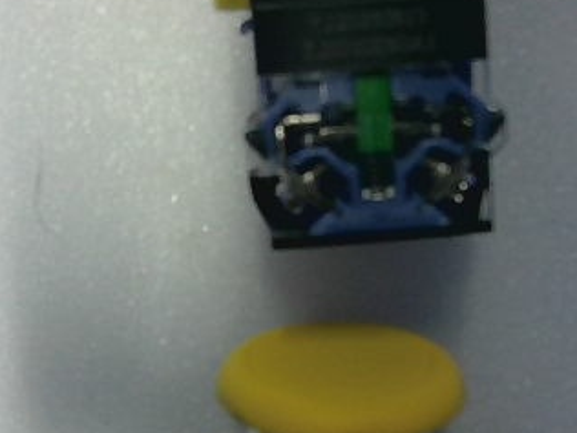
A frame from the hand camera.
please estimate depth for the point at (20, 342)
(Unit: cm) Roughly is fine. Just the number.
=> 16
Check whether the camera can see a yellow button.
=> yes
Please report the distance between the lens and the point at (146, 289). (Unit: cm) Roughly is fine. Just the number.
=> 15
